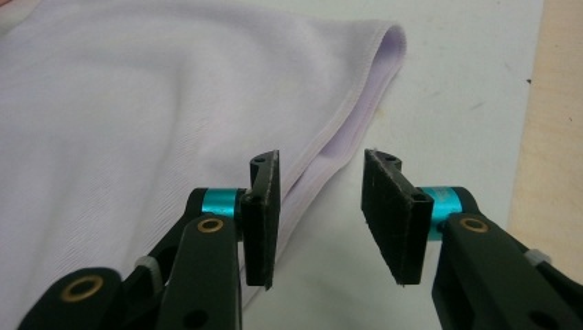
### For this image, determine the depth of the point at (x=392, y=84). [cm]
18.6

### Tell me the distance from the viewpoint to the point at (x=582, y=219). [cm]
14.1

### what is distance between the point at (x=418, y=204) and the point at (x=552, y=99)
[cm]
18.6

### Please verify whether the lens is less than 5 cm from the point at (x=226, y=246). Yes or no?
No

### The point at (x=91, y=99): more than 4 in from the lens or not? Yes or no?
Yes

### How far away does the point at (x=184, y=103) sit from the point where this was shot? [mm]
188

